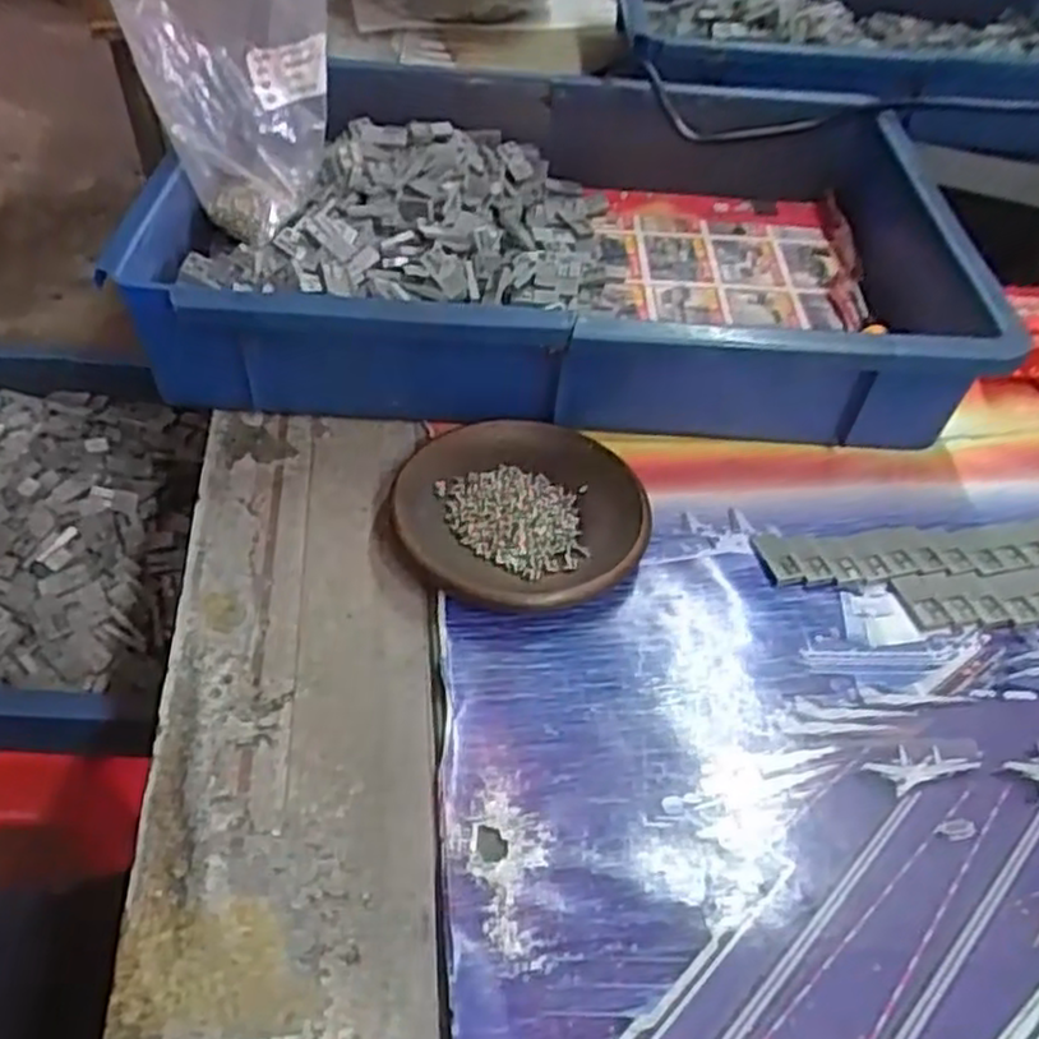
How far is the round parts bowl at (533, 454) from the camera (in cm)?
41.4
